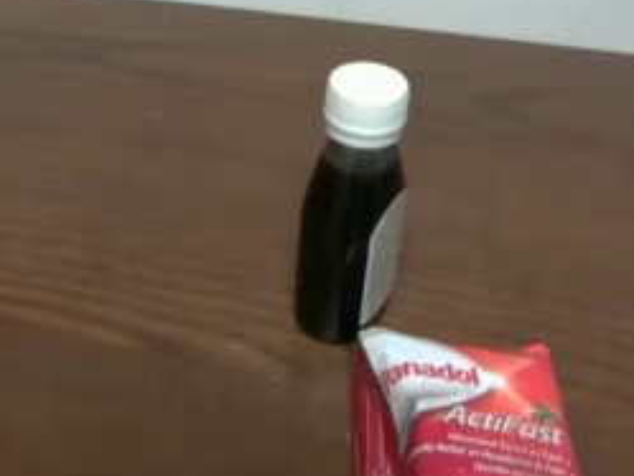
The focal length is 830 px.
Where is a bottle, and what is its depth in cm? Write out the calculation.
Pixel: (352, 215)
Edge pixels: (306, 196), (402, 210)
Apparent size = sqrt((402 - 306)**2 + (210 - 196)**2) = 97 px
True size ~ 3.7 cm
Distance from the camera = focal length * true size / apparent size = 830 * 3.7 / 97 = 31.7 cm
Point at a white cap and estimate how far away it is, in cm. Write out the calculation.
Pixel: (370, 90)
Edge pixels: (366, 62), (366, 146)
Apparent size = 146 - 62 = 84 px
True size ~ 3.1 cm
Distance from the camera = focal length * true size / apparent size = 830 * 3.1 / 84 = 30.6 cm
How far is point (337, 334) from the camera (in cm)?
33.6
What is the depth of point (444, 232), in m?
0.408
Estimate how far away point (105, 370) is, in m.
0.323
